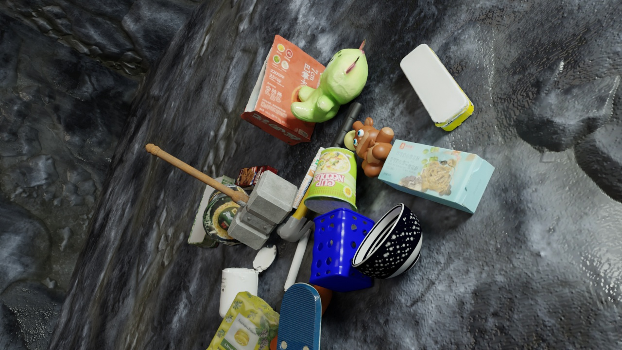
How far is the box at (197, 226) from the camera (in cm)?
127.0
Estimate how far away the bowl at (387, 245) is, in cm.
66.7
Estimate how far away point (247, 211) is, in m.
0.91
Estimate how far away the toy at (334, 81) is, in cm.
97.5
